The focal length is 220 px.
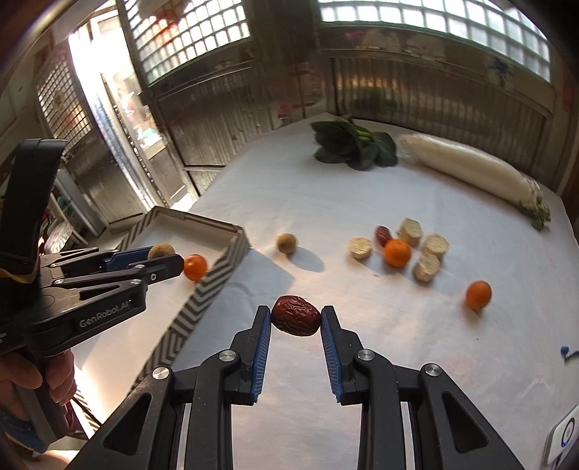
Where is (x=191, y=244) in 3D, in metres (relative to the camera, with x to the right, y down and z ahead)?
(-0.152, -0.019, 0.317)

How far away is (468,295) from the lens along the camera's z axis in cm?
18.0

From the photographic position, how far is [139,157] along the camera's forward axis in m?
1.423

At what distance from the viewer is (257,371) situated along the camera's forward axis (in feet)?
0.242

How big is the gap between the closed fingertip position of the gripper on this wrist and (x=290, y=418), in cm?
11.1

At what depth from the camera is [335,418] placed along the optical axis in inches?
6.07

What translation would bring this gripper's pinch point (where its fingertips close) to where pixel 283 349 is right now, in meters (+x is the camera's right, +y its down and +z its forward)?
(-0.008, 0.053, 0.074)

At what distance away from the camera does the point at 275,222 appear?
0.314 meters

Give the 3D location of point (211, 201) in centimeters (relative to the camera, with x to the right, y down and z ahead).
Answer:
(-14.7, -10.2, 38.2)

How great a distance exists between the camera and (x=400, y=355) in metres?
0.177

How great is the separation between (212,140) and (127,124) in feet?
3.895

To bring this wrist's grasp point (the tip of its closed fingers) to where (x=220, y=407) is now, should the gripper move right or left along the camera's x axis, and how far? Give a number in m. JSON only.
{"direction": "left", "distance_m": 0.021}

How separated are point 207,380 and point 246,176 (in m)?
0.408

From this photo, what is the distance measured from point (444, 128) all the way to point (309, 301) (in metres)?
0.559

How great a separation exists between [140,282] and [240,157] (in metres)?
0.457

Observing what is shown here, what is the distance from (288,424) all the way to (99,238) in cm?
290.4

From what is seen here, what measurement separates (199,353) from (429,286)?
0.262 m

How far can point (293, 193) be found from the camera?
1.144ft

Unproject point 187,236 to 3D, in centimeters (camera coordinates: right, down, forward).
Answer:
(-16.5, -3.1, 32.8)

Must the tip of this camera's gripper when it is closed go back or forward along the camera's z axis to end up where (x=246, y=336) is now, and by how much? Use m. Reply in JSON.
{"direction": "back", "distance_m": 0.040}

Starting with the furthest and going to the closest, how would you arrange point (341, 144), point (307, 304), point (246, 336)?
point (341, 144) → point (307, 304) → point (246, 336)

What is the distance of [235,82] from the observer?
0.551 metres

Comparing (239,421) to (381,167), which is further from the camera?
(381,167)

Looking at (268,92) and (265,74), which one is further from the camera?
(268,92)

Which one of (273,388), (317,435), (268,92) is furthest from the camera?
(268,92)

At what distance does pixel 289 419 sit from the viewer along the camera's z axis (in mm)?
159
